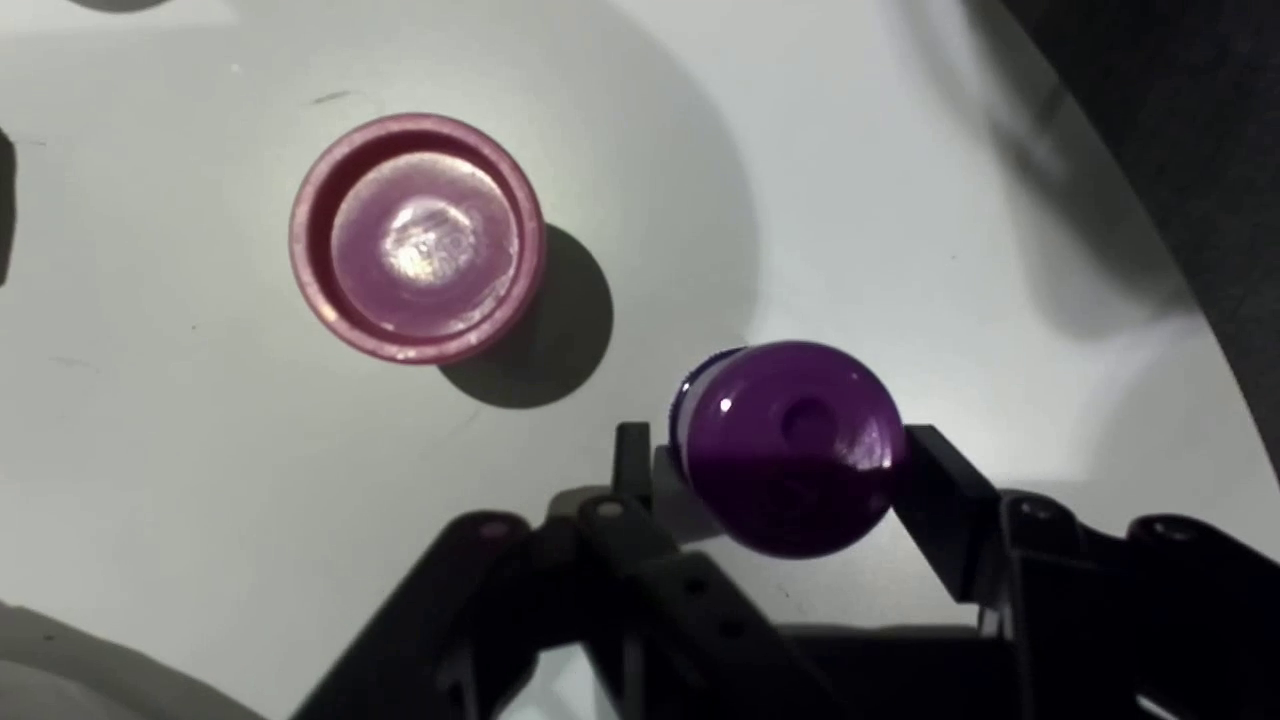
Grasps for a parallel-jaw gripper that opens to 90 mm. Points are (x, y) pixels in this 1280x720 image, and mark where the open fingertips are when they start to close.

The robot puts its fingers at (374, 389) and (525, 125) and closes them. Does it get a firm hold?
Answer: Yes

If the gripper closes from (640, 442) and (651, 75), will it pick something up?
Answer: No

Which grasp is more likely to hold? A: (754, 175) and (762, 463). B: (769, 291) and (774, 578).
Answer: B

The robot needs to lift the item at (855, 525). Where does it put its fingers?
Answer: [[695, 554], [833, 311]]

